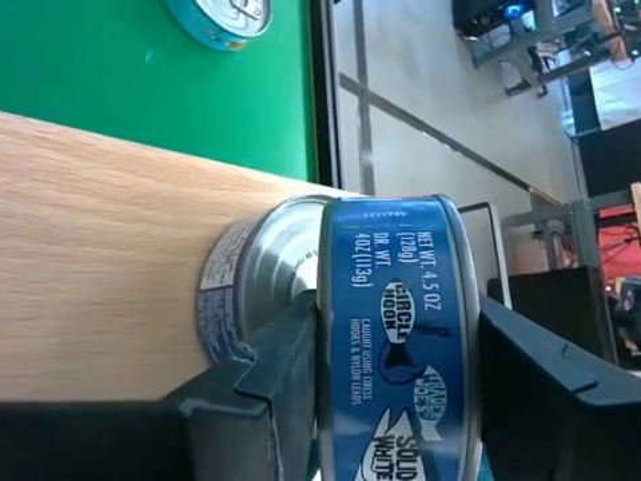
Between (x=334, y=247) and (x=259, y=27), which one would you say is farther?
(x=259, y=27)

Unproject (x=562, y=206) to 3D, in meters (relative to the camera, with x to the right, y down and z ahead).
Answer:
(1.609, -0.226, 2.748)

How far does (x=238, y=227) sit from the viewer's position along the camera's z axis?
171mm

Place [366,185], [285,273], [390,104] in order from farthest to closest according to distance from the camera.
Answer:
[390,104]
[366,185]
[285,273]

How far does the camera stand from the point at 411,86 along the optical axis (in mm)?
2328

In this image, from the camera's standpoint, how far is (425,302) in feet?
0.283

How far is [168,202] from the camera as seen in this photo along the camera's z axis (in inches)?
6.69

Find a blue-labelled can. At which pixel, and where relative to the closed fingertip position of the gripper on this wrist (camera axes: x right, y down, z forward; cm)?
(391,349), offset (-0.6, 0.4, -2.3)

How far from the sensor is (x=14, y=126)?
14.0cm

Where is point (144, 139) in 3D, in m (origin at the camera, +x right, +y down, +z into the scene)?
(-0.125, -0.072, 0.321)

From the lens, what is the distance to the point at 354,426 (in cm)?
8.5

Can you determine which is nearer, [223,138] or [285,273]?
[285,273]

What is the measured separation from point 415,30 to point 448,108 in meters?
0.492

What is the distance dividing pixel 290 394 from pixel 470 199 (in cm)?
269.6

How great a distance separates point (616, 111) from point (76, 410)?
5.164 metres

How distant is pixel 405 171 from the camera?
2.120 m

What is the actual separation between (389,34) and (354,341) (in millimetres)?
2464

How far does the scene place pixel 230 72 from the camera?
38.5 centimetres
